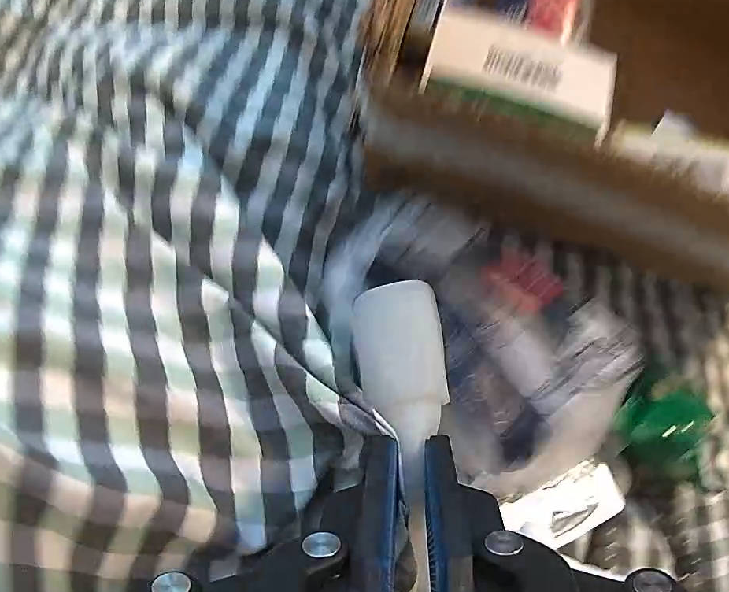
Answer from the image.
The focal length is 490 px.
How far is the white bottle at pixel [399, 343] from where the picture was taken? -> 14.0 centimeters.
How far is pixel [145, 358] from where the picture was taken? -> 13.2 centimeters.
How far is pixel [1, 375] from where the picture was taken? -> 9.8 centimeters.
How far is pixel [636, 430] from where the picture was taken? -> 18.1 centimeters.
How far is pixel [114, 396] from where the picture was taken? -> 11.7 centimeters.
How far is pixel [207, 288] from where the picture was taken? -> 16.3 centimeters.
